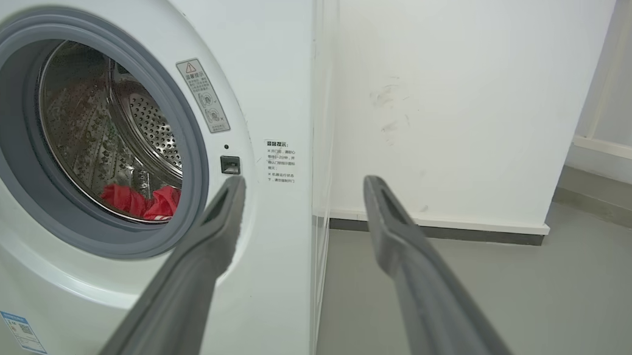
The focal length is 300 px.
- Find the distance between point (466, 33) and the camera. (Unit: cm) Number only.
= 78.0
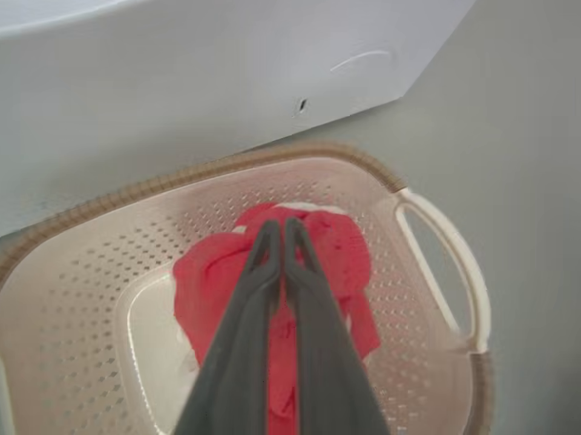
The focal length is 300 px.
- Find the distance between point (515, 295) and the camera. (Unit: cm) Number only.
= 36.3
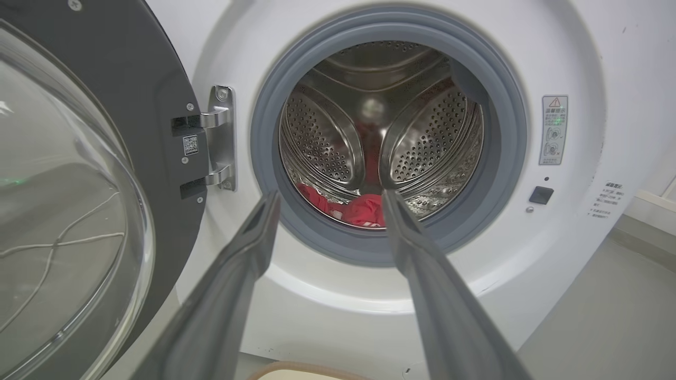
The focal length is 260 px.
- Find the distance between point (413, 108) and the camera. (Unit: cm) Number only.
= 66.5
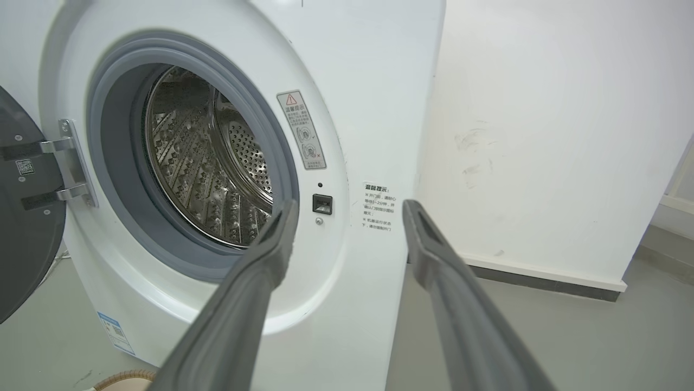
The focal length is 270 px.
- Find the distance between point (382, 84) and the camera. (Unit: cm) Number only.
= 22.0
